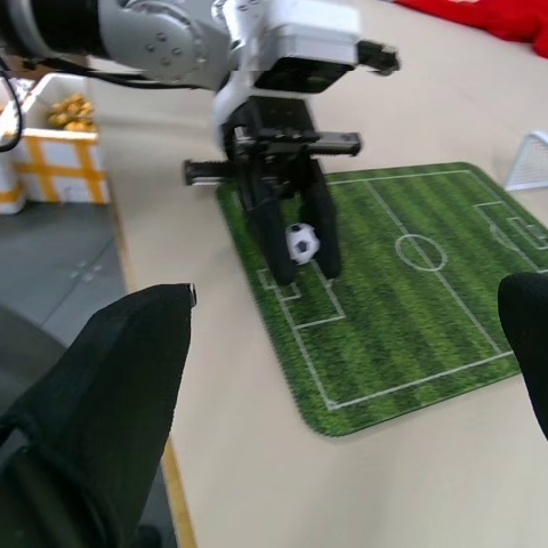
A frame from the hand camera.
> Measured side to side, is the soccer ball larger than 0.032 metres? True or false?
False
> I want to know how far the soccer ball is from the camera.
0.249 metres
